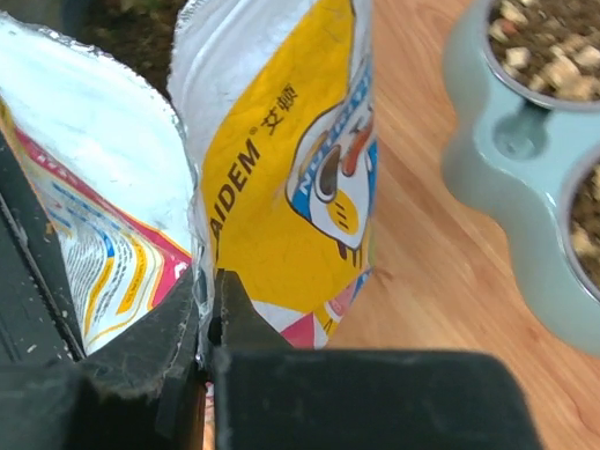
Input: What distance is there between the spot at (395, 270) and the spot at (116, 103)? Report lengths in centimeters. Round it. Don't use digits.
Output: thirty centimetres
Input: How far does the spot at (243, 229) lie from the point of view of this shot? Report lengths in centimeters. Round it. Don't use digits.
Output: fifteen centimetres
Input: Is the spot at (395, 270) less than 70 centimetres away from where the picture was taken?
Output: yes
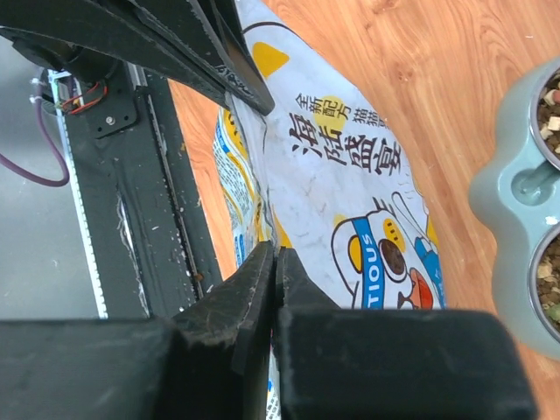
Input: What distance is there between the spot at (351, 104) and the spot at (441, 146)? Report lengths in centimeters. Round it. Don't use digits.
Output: twenty-two centimetres
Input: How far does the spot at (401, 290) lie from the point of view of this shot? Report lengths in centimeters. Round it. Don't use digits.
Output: twenty-one centimetres
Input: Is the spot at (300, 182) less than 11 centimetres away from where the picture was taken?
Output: no
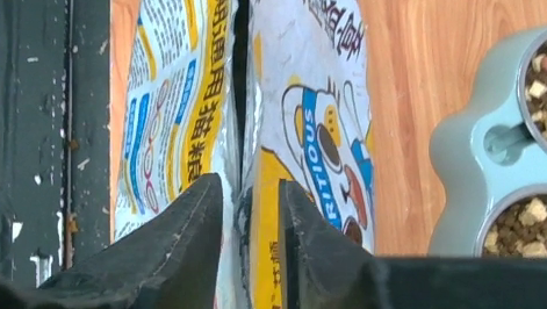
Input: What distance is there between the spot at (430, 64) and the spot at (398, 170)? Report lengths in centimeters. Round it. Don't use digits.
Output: eleven centimetres
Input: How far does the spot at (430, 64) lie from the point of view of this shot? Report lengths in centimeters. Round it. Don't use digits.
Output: forty-seven centimetres
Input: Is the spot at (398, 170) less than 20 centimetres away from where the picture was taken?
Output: no
